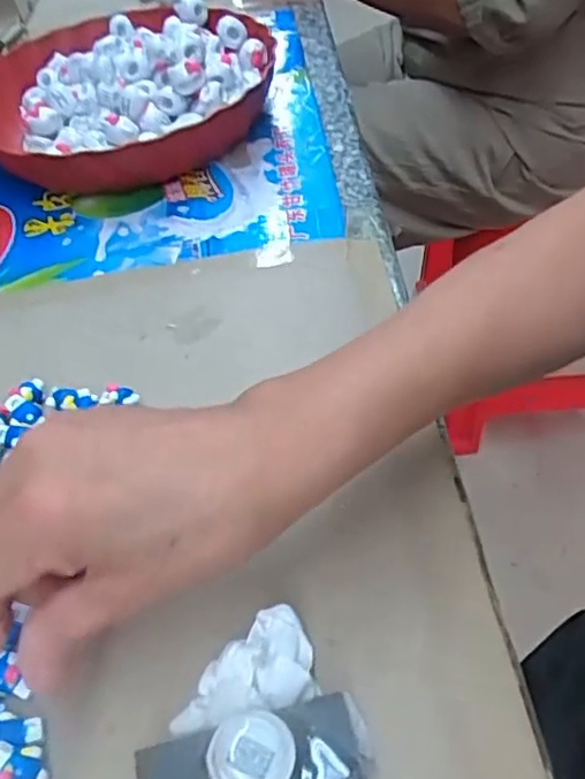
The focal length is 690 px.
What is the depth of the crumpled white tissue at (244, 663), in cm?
25.3
